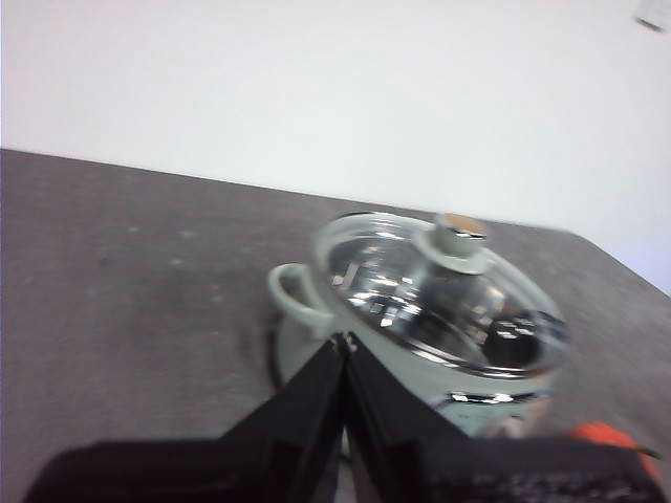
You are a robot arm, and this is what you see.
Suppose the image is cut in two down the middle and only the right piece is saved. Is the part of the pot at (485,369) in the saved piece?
yes
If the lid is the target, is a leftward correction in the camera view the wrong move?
yes
